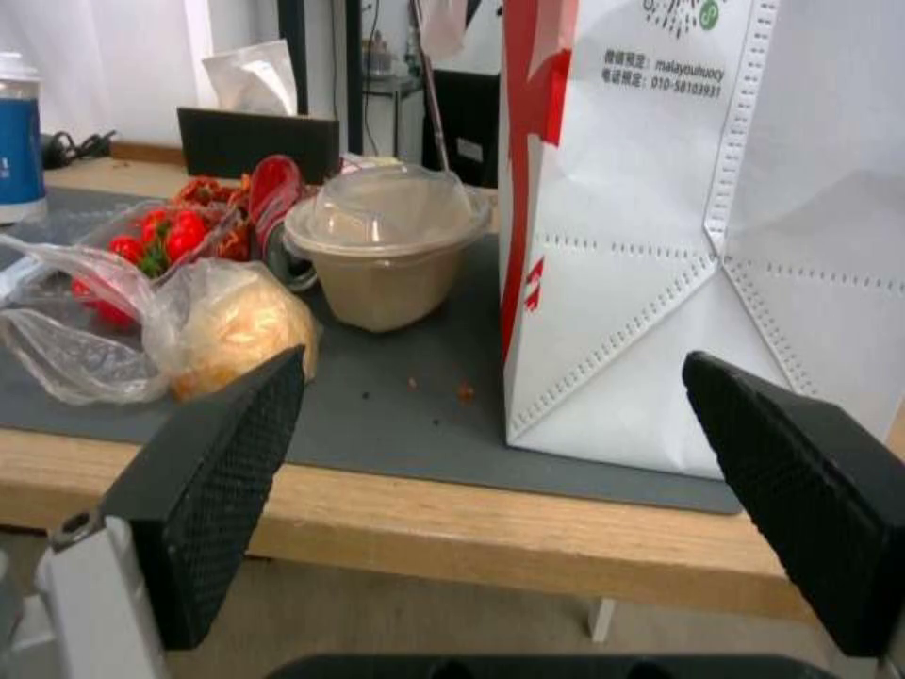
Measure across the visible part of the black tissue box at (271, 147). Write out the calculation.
True size ≈ 24.0 cm
Edge pixels: (181, 141), (339, 152)
Size in the image = √((339 − 181)² + (152 − 141)²) = 158 px
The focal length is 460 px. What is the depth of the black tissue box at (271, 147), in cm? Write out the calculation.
Depth = focal length × true size ÷ size in the image = 460 × 24.0 ÷ 158 = 69.9 cm
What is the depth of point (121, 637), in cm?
6.1
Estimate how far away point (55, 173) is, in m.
0.680
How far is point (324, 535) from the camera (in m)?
0.229
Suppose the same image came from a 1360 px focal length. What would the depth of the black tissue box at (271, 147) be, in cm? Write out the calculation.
Depth = focal length × true size ÷ size in the image = 1360 × 24.0 ÷ 158 = 206.6 cm
